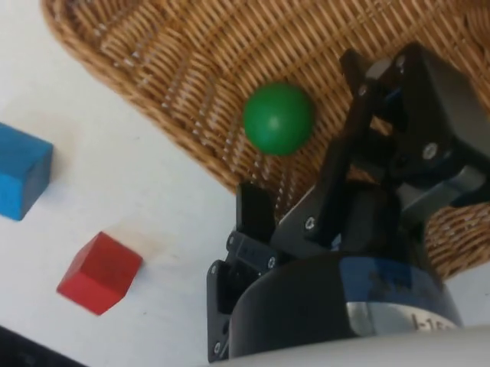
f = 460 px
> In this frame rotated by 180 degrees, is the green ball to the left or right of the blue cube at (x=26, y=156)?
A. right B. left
B
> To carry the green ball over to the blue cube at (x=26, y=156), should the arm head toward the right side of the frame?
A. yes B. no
B
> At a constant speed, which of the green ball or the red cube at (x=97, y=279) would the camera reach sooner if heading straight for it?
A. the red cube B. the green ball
B
